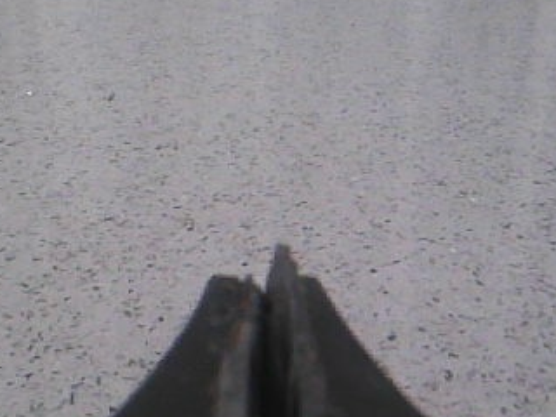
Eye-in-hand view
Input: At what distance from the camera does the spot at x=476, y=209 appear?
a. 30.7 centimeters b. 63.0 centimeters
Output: a
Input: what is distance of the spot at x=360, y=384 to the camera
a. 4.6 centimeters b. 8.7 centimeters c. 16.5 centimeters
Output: b
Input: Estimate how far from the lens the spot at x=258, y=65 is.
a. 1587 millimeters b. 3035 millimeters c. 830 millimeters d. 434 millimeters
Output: d
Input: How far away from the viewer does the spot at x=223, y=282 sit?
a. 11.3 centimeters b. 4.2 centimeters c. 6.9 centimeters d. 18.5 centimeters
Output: a
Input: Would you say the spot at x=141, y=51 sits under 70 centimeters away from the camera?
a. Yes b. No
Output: a
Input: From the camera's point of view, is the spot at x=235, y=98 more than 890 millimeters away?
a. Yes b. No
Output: b
